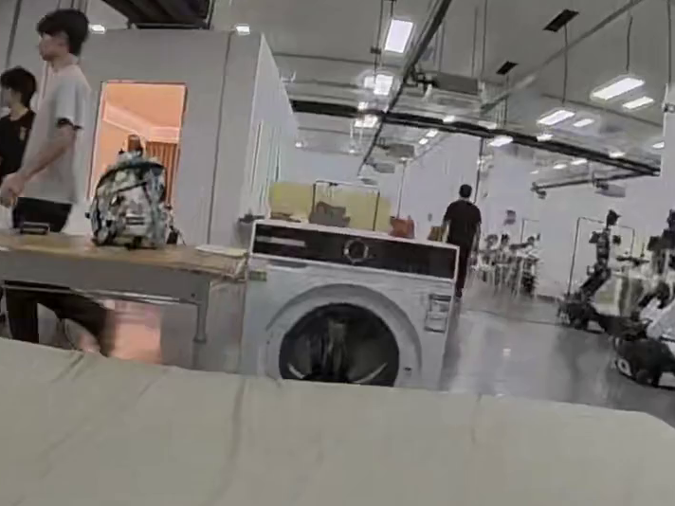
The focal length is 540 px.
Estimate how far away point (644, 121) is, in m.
6.911
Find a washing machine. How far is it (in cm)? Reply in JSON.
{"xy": [341, 305], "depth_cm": 151.8}
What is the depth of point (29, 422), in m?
0.660
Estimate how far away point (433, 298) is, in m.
1.475
